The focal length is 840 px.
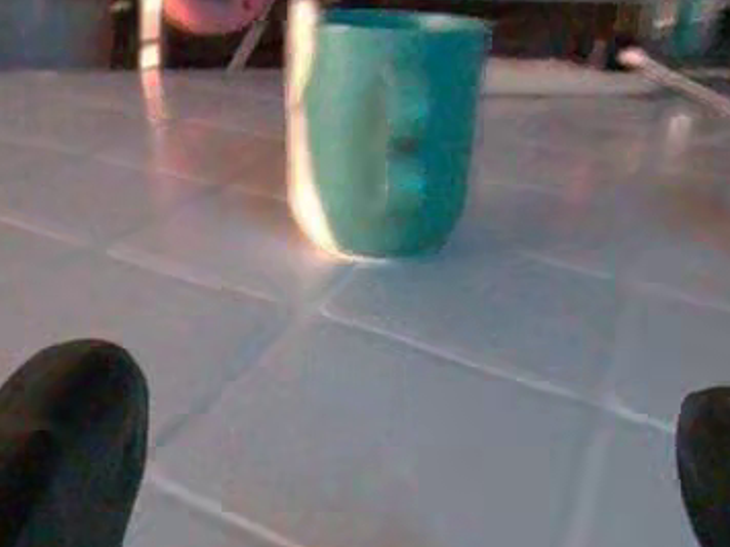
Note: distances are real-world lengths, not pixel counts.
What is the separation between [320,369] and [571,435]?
81 millimetres

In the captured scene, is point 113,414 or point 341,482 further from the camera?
point 341,482

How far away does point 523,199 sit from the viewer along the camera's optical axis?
44.1cm

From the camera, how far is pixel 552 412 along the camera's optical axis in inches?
9.89

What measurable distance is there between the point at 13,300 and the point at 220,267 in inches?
3.15

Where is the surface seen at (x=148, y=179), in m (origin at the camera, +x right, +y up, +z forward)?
(-0.115, 0.050, 0.447)

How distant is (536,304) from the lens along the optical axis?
322 mm

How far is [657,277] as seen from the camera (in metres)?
0.351

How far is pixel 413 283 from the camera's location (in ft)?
1.092

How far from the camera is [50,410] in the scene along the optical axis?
0.257ft

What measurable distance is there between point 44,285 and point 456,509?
0.194 meters

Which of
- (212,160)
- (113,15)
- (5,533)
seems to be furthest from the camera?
(113,15)

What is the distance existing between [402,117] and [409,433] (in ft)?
0.403

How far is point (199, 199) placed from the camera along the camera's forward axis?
0.419 meters

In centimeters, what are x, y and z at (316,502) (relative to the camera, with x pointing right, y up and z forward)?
(-1.2, -5.8, 20.7)

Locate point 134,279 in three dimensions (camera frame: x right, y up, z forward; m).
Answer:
(-0.091, -0.003, 0.329)

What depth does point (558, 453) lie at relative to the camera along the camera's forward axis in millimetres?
231

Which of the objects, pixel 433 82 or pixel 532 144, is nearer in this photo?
pixel 433 82

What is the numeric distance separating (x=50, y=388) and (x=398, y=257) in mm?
267

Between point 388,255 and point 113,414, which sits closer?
point 113,414

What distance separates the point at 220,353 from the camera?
0.907 feet

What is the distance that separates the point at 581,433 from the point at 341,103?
6.01 inches

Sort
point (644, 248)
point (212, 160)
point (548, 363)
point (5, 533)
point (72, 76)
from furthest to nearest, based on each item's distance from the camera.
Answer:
point (72, 76)
point (212, 160)
point (644, 248)
point (548, 363)
point (5, 533)
